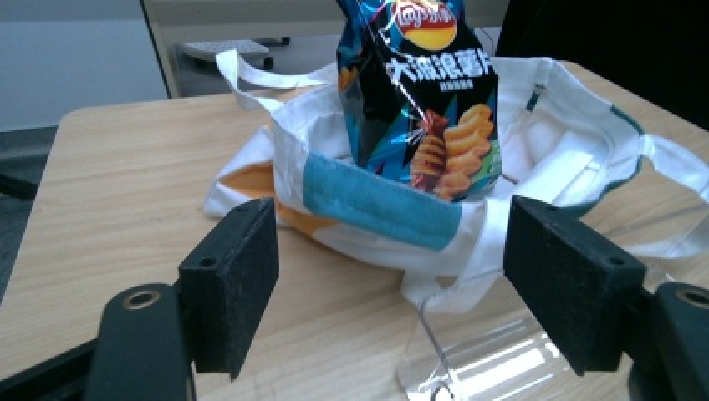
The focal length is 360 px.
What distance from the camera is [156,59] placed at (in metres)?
1.23

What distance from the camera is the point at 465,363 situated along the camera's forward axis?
238mm

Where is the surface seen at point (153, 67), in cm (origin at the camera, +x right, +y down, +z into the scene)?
(-69.4, -45.8, 123.8)

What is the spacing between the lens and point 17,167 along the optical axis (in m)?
1.18

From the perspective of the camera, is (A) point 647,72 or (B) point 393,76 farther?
(A) point 647,72

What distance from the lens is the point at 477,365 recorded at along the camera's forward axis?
0.779 ft

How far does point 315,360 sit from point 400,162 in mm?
146

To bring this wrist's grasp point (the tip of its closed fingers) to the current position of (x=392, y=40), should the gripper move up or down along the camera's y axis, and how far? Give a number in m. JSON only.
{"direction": "up", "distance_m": 0.125}

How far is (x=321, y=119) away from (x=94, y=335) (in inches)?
9.43

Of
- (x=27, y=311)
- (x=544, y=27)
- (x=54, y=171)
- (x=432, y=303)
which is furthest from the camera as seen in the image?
(x=544, y=27)

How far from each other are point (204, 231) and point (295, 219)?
0.262ft

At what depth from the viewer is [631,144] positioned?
28.3 cm

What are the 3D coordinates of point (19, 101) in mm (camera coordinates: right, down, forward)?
(-1090, -324, 1171)

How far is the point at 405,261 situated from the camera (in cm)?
24.1

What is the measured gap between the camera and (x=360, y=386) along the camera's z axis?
0.727ft

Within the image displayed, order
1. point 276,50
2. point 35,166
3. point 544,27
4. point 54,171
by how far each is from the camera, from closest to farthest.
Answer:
point 54,171
point 35,166
point 544,27
point 276,50

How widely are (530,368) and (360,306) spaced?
120 mm

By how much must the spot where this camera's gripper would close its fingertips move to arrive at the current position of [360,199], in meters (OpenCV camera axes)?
(-0.007, -0.008, 0.090)

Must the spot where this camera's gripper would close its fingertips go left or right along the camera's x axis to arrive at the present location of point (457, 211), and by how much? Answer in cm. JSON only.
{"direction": "right", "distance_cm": 4.5}

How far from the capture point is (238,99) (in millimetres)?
309

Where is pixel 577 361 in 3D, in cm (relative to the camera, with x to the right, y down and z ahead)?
(4.6, 3.3, 7.4)

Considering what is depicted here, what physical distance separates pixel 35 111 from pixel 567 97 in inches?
61.07

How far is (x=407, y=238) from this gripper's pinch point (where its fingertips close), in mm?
96

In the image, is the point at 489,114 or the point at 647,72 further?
the point at 647,72

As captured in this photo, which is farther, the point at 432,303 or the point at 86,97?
the point at 86,97

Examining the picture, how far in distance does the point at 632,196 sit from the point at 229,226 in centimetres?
44.6

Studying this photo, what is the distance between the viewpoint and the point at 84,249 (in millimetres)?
278
